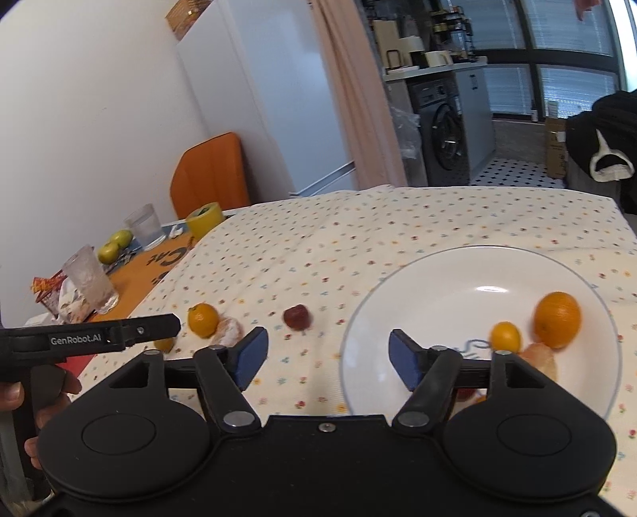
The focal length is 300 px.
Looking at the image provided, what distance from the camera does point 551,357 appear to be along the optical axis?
6.26 inches

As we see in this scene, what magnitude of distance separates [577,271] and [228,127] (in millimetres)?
1255

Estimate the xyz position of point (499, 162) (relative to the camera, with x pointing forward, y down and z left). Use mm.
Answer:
(2197, -898, -1510)

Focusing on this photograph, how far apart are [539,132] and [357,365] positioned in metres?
2.628

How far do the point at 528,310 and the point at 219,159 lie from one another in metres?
1.188

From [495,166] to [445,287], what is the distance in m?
2.443

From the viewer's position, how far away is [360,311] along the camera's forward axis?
23.3 cm

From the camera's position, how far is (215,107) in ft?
3.570

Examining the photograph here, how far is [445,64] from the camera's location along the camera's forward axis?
1.484m

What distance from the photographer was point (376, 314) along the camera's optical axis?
0.774 ft

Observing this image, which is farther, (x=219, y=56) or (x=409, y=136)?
(x=409, y=136)

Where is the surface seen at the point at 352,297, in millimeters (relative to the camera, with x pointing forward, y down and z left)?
(303, 35, -26)

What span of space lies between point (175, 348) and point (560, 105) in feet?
9.246

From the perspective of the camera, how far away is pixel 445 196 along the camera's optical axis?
428 millimetres

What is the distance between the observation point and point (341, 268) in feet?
1.146

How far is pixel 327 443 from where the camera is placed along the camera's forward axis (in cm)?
5.1

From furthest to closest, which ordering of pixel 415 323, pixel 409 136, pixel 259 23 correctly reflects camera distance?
pixel 409 136, pixel 259 23, pixel 415 323

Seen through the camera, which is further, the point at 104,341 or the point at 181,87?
the point at 181,87

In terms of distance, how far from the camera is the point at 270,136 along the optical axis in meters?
0.970

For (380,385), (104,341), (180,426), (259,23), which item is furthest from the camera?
(259,23)

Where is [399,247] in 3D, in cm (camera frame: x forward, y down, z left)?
(35.1, -1.9, -8.6)

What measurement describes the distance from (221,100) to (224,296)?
1.014 m

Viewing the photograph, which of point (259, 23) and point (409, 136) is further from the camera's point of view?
point (409, 136)
